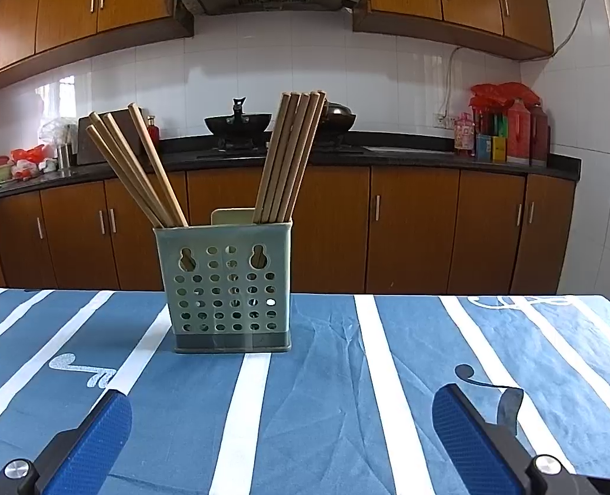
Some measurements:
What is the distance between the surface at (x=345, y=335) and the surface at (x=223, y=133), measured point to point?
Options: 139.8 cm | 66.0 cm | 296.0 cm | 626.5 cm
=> 139.8 cm
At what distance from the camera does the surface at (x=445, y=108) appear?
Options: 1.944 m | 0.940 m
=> 1.944 m
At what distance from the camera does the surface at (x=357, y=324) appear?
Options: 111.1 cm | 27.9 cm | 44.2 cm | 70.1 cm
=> 44.2 cm
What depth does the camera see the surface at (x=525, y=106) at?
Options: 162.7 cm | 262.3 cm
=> 162.7 cm
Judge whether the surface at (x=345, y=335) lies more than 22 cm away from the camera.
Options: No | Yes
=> Yes
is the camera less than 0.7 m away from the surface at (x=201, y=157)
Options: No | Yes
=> No
